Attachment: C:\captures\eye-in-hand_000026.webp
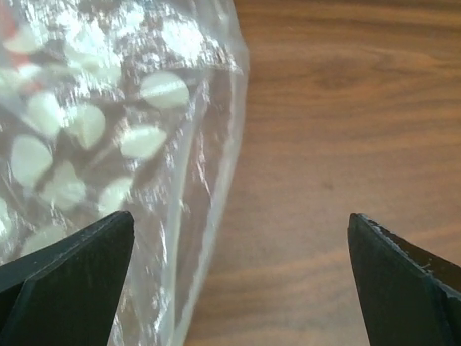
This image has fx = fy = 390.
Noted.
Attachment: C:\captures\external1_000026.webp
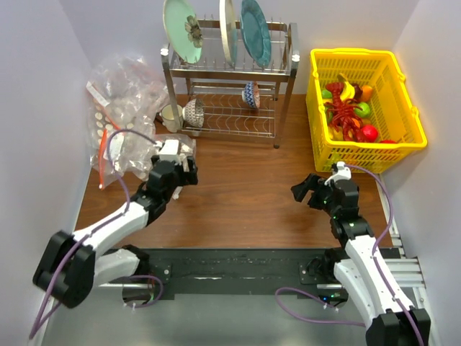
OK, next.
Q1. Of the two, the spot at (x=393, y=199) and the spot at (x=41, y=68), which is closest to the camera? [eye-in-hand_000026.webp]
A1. the spot at (x=41, y=68)

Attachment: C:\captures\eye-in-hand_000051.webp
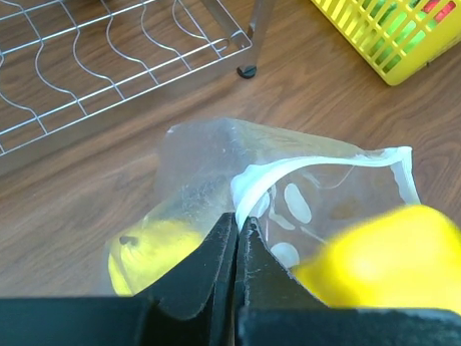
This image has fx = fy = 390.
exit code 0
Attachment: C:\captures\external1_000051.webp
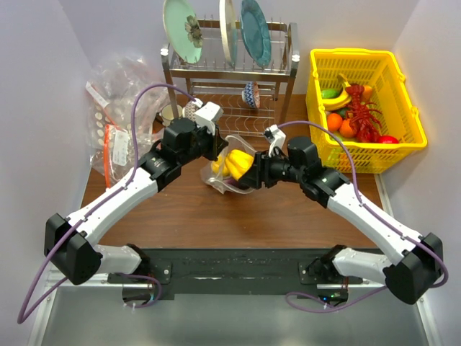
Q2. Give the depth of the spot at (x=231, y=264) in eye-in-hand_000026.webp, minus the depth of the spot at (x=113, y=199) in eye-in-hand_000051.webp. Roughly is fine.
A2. -151 mm

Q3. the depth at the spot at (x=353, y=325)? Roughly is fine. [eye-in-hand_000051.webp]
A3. approximately 34 mm

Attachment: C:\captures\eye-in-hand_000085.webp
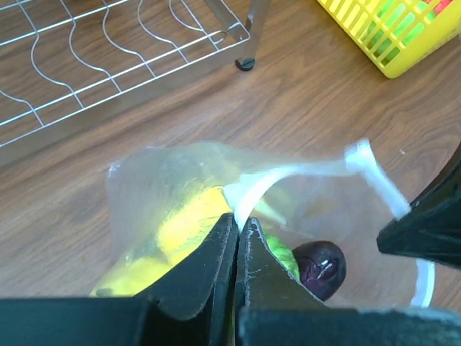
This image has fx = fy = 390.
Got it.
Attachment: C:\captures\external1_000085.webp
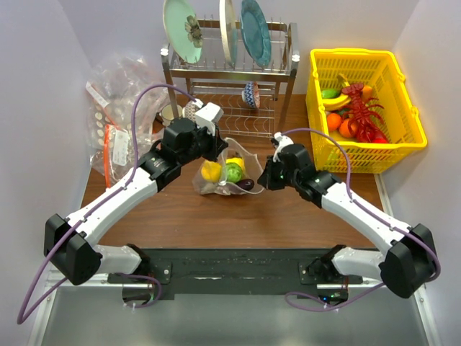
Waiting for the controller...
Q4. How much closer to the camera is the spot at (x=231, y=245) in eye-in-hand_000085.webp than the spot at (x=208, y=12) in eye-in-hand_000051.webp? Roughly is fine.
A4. 388 mm

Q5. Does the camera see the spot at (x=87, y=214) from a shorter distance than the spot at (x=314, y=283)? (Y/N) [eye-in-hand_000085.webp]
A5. N

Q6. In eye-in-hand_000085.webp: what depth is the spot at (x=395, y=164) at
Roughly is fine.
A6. approximately 458 mm

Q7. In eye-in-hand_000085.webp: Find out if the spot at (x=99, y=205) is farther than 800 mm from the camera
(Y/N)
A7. N

